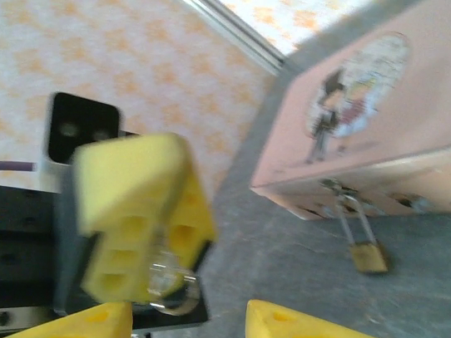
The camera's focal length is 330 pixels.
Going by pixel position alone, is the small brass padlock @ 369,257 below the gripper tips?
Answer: no
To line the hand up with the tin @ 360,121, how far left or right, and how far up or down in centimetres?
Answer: 15.0 to the right, 0.5 up
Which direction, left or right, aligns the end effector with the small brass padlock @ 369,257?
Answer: right
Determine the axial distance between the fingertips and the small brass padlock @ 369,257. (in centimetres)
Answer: 16.6
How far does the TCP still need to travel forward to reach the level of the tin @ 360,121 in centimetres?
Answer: 21.4
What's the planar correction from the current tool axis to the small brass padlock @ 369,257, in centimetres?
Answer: 16.1 to the right, 10.5 down
